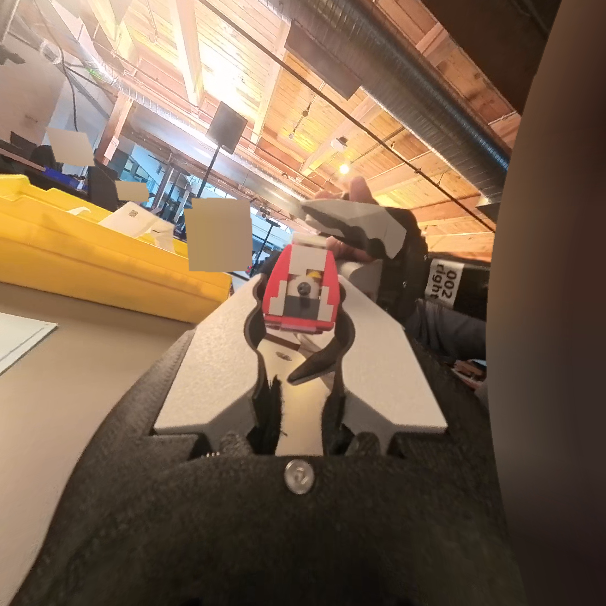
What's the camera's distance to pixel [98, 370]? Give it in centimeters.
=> Seen from the camera, pixel [98, 370] lies at a depth of 21.5 centimeters.
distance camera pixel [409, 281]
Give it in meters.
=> The camera sees pixel [409, 281] at a depth of 0.214 meters.
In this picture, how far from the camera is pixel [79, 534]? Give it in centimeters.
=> The camera sees pixel [79, 534] at a depth of 4.6 centimeters.
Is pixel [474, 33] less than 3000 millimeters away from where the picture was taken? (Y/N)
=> Y
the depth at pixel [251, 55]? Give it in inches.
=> Relative to the camera, pixel [251, 55] sits at a depth of 140.2 inches.
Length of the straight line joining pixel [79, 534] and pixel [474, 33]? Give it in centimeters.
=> The distance separating pixel [79, 534] and pixel [474, 33] is roughly 298.0 centimeters.
